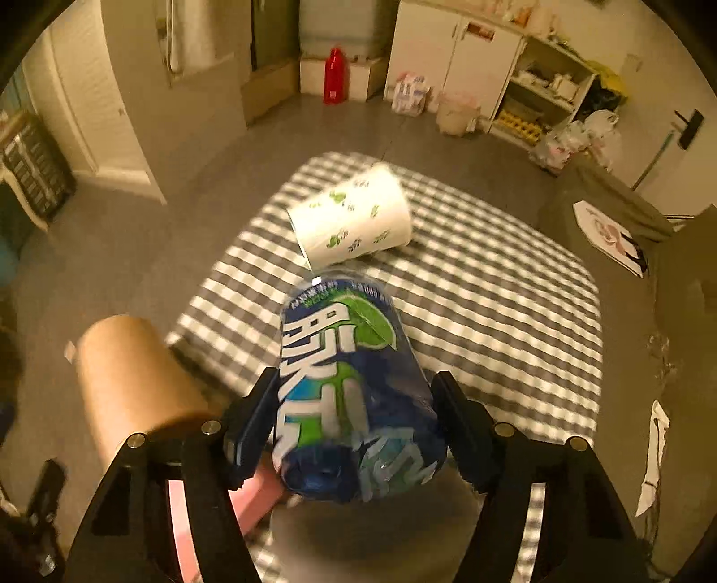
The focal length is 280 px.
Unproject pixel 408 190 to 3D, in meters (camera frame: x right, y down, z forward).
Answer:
(0.055, -0.121, 0.283)

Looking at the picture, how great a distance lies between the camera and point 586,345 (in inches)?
8.56

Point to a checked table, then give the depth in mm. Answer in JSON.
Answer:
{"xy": [502, 287], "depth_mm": 238}

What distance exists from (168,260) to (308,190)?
2.624ft

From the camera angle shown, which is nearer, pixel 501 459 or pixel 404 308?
pixel 501 459

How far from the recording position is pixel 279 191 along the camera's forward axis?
0.27 meters

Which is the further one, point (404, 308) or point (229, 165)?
point (229, 165)

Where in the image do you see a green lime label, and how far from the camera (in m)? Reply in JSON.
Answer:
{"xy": [371, 323], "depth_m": 0.113}

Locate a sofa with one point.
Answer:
(672, 314)

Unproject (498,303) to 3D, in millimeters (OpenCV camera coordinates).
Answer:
(127, 3, 229)

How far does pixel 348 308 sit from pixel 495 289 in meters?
0.18

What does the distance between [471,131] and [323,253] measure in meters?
1.54

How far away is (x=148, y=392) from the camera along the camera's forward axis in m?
0.10

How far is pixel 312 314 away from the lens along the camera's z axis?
0.392ft

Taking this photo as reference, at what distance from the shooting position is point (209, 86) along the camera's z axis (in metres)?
0.78

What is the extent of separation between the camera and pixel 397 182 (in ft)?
0.61

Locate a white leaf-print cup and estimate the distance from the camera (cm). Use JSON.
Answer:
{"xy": [354, 219], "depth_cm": 18.8}

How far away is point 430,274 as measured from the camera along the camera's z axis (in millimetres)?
236

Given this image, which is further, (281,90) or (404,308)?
(281,90)

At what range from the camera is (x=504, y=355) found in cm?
20.7

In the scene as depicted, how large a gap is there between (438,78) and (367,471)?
1817mm
